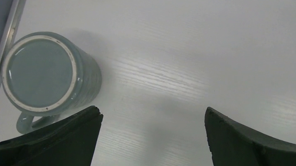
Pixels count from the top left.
How far is the pale green mug near (41,73) from my fingertips?
14.8 cm.

